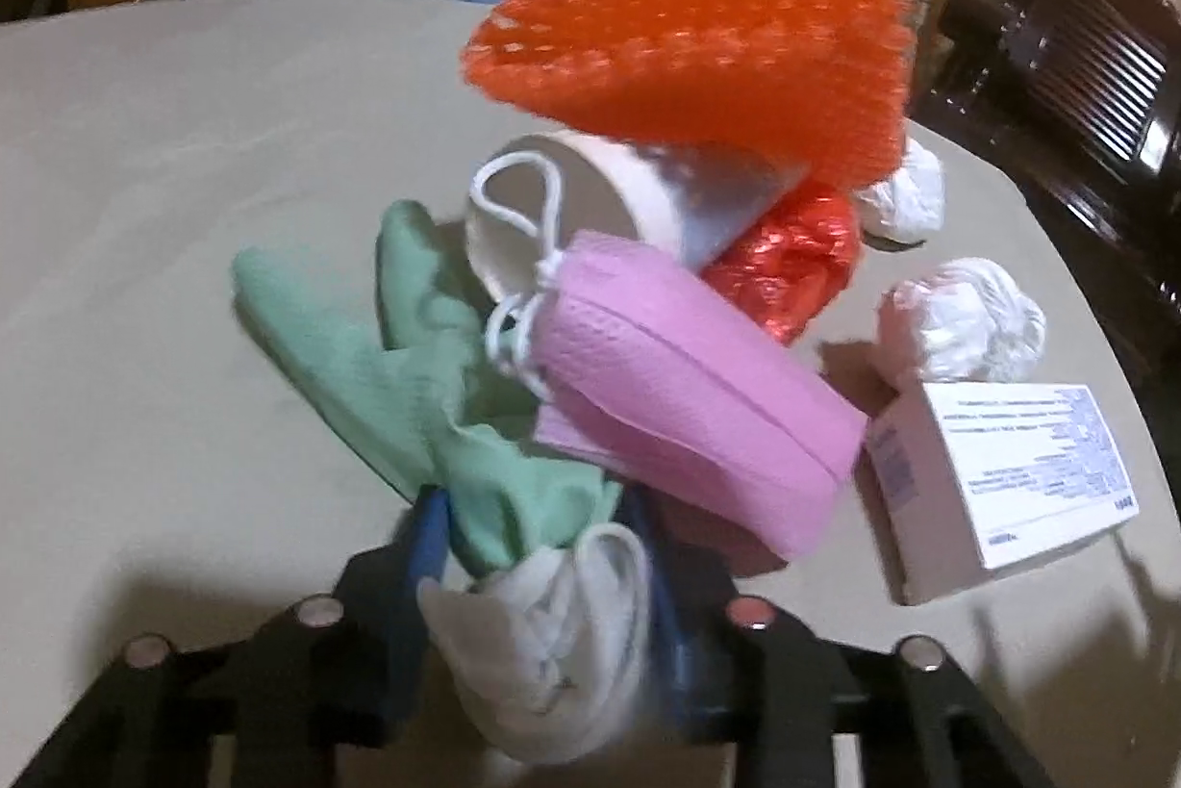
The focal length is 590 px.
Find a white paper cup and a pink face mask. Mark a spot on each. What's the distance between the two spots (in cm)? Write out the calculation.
White paper cup: pixel (589, 201), depth ≈ 11.7 cm
Pink face mask: pixel (685, 394), depth ≈ 10.4 cm
Gap in the image plane ≈ 4.1 cm
Depth gap = 11.7 - 10.4 = 1.3 cm
Total distance = √(gap in the image plane² + depth gap²) = √(4.1² + 1.3²) = 4.3 cm
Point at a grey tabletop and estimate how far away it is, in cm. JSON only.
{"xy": [50, 211], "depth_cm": 18.9}
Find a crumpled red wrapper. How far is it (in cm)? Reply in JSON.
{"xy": [791, 268], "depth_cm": 15.4}
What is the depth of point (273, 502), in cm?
12.9
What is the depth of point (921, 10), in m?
1.39
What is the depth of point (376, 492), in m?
0.14
